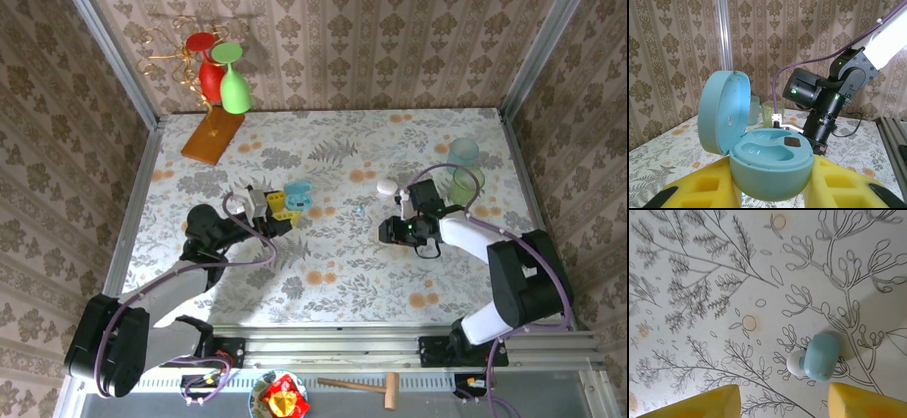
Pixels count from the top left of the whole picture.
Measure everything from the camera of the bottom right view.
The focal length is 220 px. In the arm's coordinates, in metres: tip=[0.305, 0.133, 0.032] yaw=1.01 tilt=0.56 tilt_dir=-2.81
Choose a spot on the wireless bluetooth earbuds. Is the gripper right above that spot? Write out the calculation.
Wireless bluetooth earbuds: at (818, 356)
Going straight down, the gripper lands at: (800, 377)
Gap right in the image ≈ 0.013 m
Gap up in the image ≈ 0.015 m
Image right, in the arm's axes = (cos(yaw), sin(yaw)) = (cos(1.01), sin(1.01)) = (0.532, 0.847)
Image up, in the arm's axes = (-sin(yaw), cos(yaw)) = (-0.847, 0.532)
Move = gap right · image right + gap up · image up = 0.013 · (0.532, 0.847) + 0.015 · (-0.847, 0.532) = (-0.006, 0.019) m
Target = tip + move = (0.305, 0.133) + (-0.006, 0.019) = (0.299, 0.152) m
Length of the move = √((-0.006)² + 0.019²) = 0.01992 m
Lined up (within 0.02 m)? 0.01992 < 0.02, so yes
